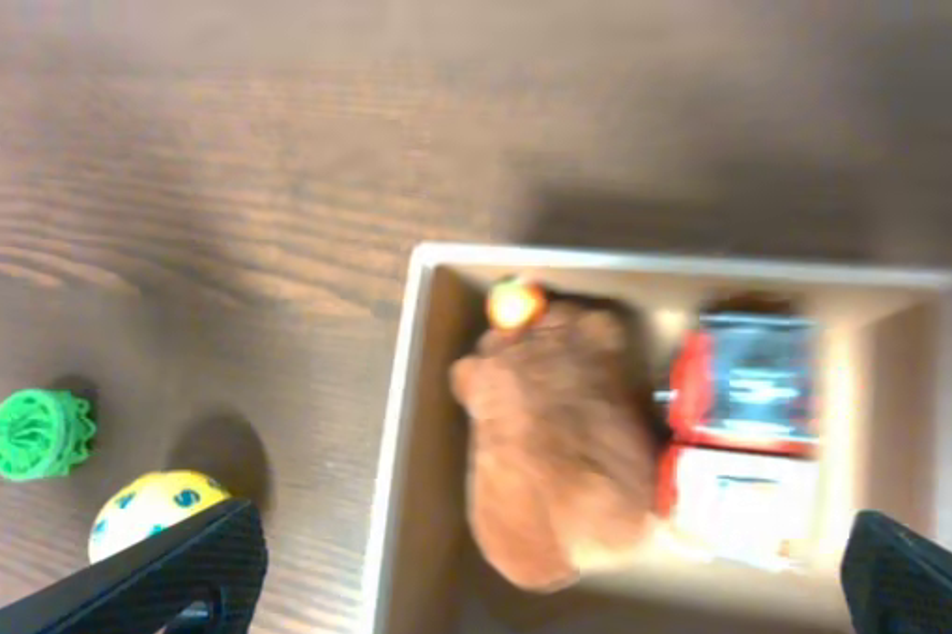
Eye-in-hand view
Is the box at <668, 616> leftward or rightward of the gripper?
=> right
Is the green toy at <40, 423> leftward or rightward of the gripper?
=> left
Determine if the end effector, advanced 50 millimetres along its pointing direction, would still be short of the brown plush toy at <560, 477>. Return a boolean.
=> True
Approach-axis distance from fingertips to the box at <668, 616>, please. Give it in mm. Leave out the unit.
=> 132
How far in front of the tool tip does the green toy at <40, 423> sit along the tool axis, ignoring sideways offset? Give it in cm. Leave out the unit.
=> 21.8
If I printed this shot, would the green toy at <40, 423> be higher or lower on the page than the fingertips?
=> Higher
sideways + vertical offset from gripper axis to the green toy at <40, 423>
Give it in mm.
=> left 290, then down 118
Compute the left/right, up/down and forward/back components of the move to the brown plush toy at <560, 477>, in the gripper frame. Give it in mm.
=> right 5, then down 69, then forward 109
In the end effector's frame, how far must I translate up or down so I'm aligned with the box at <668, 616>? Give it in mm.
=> down 168
